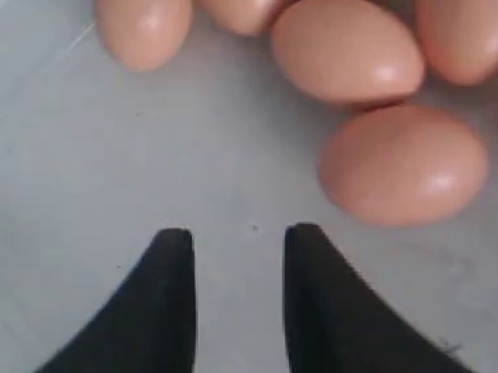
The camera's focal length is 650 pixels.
tool-frame move to the eggs (inches; count left and down and forward as positive): -2, +0, +5
